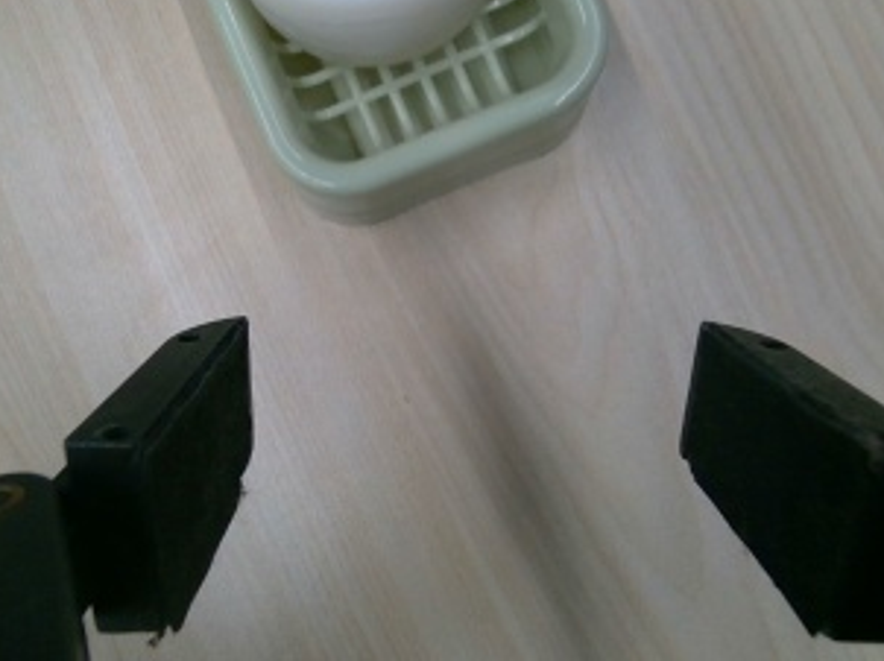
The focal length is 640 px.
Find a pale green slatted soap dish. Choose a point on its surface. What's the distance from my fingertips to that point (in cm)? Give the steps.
Where the fingertips would meet: pixel (456, 346), depth ≈ 11.2 cm
Pale green slatted soap dish: pixel (396, 112), depth ≈ 16.6 cm
Ahead = object depth − fingertip depth = 16.6 − 11.2 = 5.4 cm
Right of the fingertips ≈ -1.1 cm
Down from the fingertips ≈ -5.8 cm
Straight-line distance = √(ahead² + right² + down²) = √(5.4² + (-1.1)² + (-5.8)²) = 8.0 cm
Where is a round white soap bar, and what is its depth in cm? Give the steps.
Location: (367, 10)
Opposite edges: (261, 11), (475, 11)
Size in the image = 475 − 261 = 214 px
Physical size ≈ 4.7 cm
Distance = focal length × physical size ÷ size in the image = 640 × 4.7 ÷ 214 = 14.1 cm
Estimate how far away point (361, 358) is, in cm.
18.0
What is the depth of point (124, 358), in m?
0.184
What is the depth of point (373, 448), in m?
0.180
